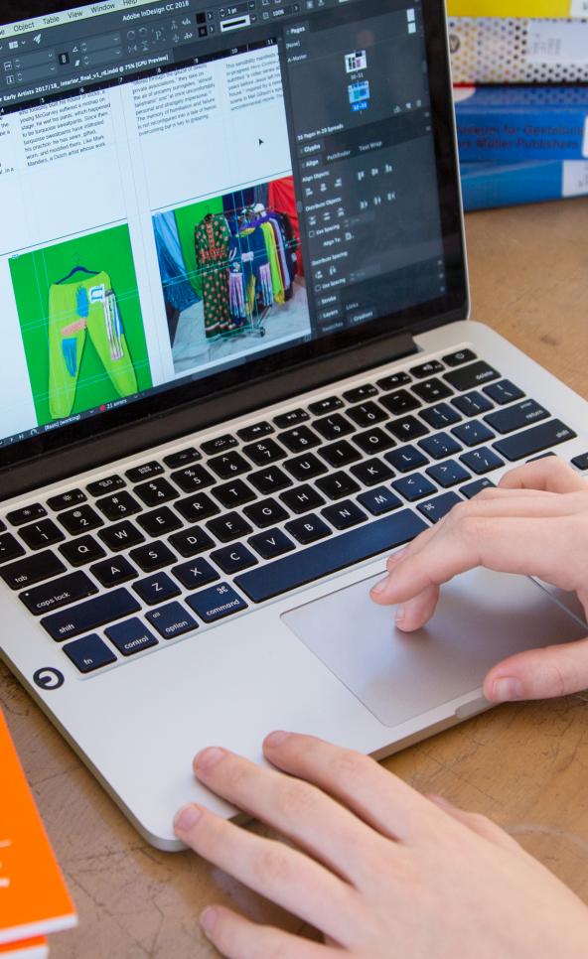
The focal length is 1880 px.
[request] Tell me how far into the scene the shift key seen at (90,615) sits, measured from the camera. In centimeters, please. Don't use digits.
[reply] Seventy-eight centimetres
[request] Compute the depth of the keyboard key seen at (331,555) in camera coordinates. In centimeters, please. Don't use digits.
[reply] Eighty-one centimetres
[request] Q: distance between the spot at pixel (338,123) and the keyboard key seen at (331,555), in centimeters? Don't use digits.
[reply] Twenty-one centimetres
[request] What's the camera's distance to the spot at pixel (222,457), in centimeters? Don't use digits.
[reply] Eighty-six centimetres
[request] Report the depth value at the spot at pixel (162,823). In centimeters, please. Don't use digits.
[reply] Seventy-one centimetres
